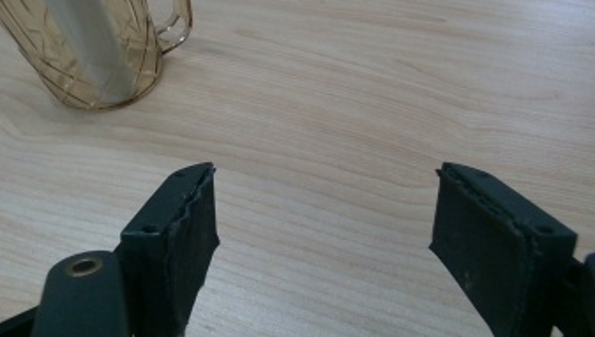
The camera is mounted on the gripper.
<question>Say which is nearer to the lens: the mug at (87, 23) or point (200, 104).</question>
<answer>mug at (87, 23)</answer>
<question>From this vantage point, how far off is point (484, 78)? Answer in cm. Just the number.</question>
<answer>23.8</answer>
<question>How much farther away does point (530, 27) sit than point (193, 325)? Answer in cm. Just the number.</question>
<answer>11.8</answer>
